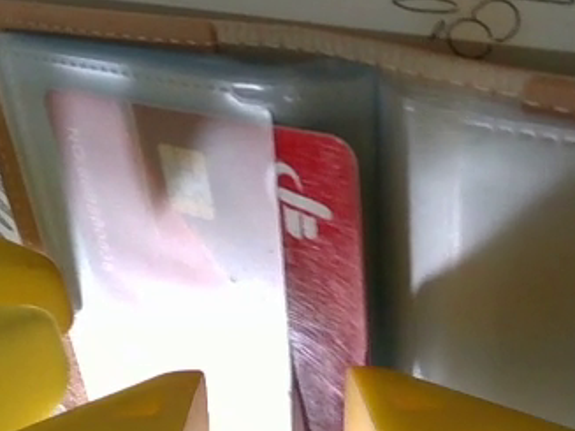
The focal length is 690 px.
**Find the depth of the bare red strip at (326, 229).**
87 mm

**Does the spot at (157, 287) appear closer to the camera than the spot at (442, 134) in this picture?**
No

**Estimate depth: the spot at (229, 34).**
94 mm

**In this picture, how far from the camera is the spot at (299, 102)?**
80 mm

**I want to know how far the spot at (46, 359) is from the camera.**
109 mm

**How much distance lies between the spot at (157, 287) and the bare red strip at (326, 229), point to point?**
41 mm

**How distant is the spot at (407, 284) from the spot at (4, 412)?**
62 mm

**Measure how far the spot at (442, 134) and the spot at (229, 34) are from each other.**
34 mm

